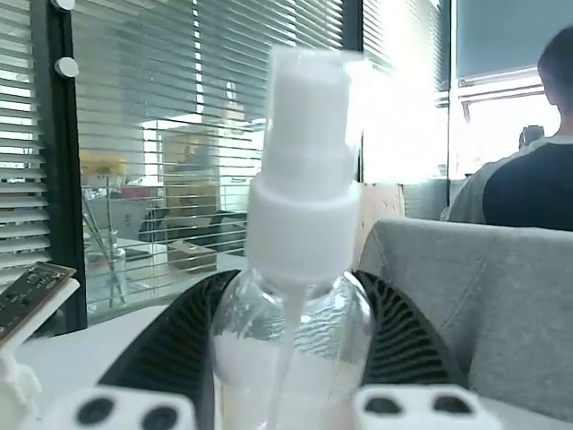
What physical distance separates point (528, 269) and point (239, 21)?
0.925 metres

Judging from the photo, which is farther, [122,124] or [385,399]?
[122,124]

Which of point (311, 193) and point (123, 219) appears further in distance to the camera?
point (123, 219)

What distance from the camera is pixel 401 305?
0.345 ft

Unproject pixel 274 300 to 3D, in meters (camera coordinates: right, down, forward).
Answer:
(-0.005, 0.020, 0.096)

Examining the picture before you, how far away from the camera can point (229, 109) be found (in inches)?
40.87

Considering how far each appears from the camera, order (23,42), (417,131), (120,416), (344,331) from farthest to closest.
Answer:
(417,131), (23,42), (344,331), (120,416)

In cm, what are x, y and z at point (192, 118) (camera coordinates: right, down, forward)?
(-23.8, -22.9, 95.7)

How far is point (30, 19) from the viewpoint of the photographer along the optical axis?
67.1 centimetres

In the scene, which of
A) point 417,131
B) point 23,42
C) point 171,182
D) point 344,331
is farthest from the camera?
point 417,131

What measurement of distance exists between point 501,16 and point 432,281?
98.73 inches

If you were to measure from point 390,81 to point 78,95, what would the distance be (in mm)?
1369

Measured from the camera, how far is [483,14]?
2.439 m

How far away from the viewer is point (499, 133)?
7.990ft

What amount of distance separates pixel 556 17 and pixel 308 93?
280.0 cm

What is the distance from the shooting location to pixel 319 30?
1.283 metres

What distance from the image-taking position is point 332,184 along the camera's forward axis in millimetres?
84

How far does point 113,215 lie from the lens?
32.53 inches

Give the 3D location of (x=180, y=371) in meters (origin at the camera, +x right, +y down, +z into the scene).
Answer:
(-0.024, 0.034, 0.088)

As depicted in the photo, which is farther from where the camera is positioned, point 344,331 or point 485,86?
point 485,86

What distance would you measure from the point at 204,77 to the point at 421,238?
70.9cm

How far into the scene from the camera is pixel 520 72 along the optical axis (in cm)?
234.4
